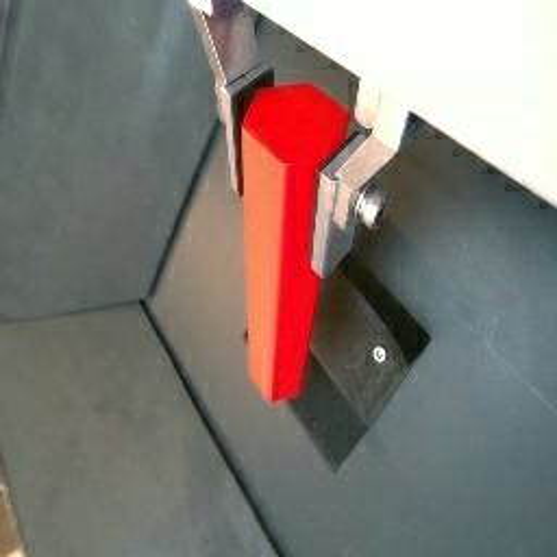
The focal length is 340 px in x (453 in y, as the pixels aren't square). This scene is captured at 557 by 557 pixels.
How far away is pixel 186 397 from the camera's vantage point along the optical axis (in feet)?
1.340

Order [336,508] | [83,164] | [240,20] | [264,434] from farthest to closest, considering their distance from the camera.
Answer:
[83,164] > [264,434] > [336,508] > [240,20]

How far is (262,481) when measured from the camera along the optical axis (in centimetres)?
35.9

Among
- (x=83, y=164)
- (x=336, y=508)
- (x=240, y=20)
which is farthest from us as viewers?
(x=83, y=164)

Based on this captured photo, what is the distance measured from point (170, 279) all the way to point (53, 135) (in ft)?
0.575

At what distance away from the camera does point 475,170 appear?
24.0 cm

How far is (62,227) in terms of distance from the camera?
1.357ft

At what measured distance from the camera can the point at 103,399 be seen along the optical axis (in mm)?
410

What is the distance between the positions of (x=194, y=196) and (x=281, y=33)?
0.537 ft

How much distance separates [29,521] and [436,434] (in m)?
0.413

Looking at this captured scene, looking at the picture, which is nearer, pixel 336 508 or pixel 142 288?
pixel 336 508

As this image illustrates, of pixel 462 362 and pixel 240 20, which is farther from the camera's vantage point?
pixel 462 362

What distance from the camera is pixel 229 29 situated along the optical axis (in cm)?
12.0

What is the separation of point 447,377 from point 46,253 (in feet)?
1.505

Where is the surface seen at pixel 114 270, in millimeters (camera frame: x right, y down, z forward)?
(-205, -7, 438)

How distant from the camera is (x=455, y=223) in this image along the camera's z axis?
249 millimetres

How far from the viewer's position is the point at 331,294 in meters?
0.299

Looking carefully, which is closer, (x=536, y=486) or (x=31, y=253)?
(x=536, y=486)

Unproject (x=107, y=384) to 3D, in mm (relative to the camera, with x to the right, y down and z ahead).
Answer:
(-204, 98, 418)

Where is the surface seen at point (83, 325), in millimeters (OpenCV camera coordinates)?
(-253, 47, 453)

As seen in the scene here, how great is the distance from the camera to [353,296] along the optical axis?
0.778 feet

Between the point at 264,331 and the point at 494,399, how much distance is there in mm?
177

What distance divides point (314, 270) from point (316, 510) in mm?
249
